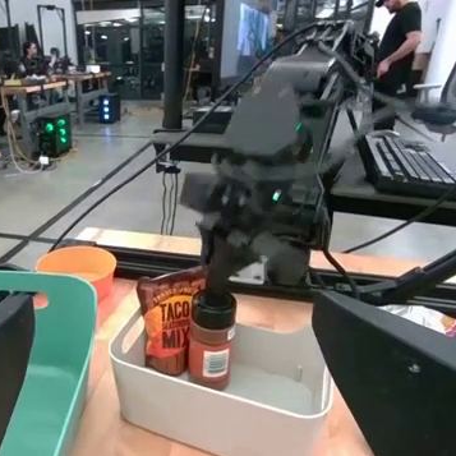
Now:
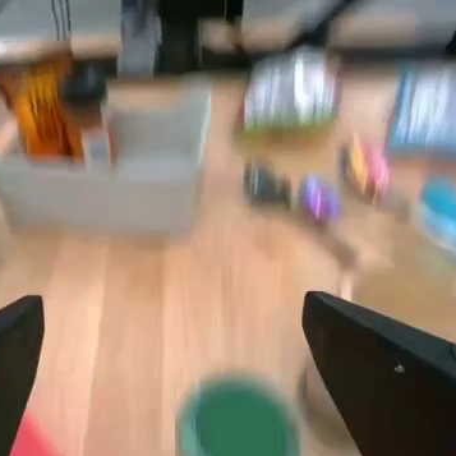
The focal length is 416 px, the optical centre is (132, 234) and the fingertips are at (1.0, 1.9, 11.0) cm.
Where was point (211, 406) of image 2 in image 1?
out of view
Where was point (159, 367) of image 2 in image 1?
out of view
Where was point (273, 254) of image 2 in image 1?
out of view
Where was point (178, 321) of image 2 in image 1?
out of view
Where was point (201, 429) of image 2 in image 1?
out of view
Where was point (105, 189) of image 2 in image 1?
[226, 412]
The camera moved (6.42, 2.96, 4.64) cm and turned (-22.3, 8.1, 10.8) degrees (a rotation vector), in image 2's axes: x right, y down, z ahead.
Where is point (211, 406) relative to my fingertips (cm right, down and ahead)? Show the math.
Match in image 1: out of view, so can't triangulate
Estimated depth ≈ 16.0 cm
Right of the camera = (x - centre x) × depth / focal length = (211 - 132) × 16.0 / 416 = 3.0 cm
Down from the camera = (y - centre y) × depth / focal length = (406 - 234) × 16.0 / 416 = 6.6 cm
From the fingertips = (right, down, depth) - fingertips = (3.0, 6.6, 16.0) - (1.0, 1.9, 11.0) = (2.0, 4.7, 5.0) cm
If I closed now, would that point be between the fingertips? no
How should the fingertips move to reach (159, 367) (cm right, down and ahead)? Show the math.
Match in image 1: out of view, so can't triangulate
Estimated depth ≈ 28.6 cm
Right of the camera = (x - centre x) × depth / focal length = (159 - 132) × 28.6 / 416 = 1.9 cm
Down from the camera = (y - centre y) × depth / focal length = (367 - 234) × 28.6 / 416 = 9.1 cm
From the fingertips = (right, down, depth) - fingertips = (1.9, 9.1, 28.6) - (1.0, 1.9, 11.0) = (0.9, 7.2, 17.6) cm
If I closed now, would that point be between the fingertips? no
